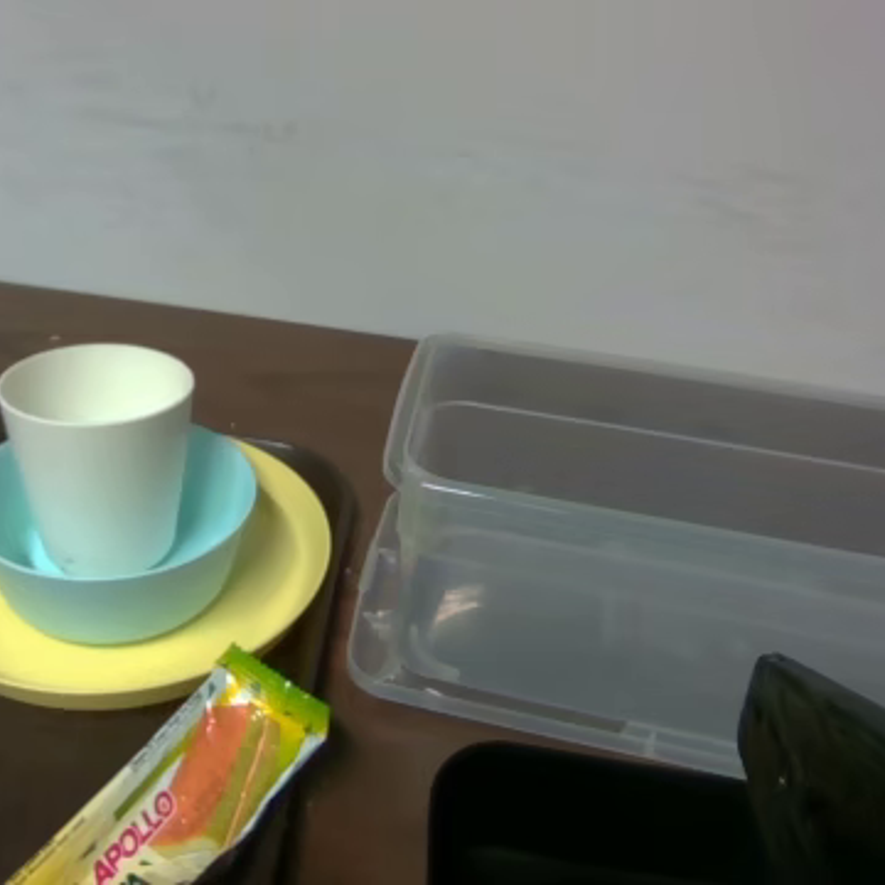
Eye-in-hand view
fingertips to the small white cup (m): 0.275
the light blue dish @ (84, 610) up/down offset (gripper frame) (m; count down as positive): 0.111
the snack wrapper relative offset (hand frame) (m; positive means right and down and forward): [-0.050, 0.135, 0.103]
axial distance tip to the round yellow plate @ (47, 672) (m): 0.165
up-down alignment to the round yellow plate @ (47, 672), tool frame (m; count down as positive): 0.134
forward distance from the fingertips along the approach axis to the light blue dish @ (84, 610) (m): 0.172
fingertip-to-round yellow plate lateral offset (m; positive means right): -0.109
